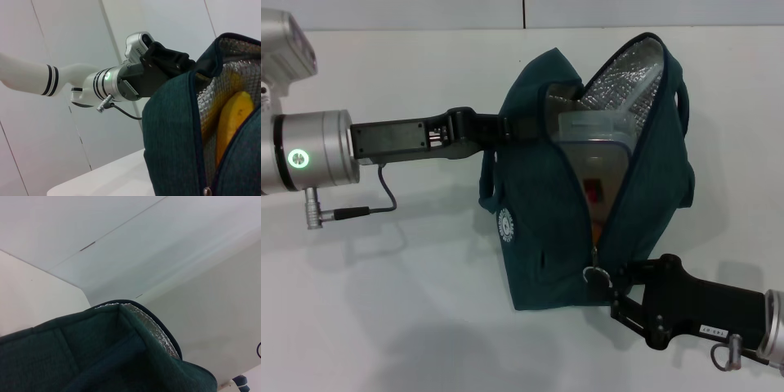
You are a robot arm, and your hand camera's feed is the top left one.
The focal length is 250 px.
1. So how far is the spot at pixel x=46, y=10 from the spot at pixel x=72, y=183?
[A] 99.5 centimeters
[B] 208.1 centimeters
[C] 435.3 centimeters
[A]
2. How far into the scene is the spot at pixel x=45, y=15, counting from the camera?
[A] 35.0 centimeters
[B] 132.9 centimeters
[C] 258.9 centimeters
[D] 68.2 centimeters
[B]
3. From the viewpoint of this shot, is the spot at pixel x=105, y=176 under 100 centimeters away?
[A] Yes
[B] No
[A]
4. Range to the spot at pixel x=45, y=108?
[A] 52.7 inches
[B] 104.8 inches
[A]
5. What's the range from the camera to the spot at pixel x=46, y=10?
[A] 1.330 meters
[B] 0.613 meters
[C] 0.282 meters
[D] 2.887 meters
[A]
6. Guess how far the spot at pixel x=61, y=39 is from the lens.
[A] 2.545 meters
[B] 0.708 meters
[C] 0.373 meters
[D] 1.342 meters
[D]
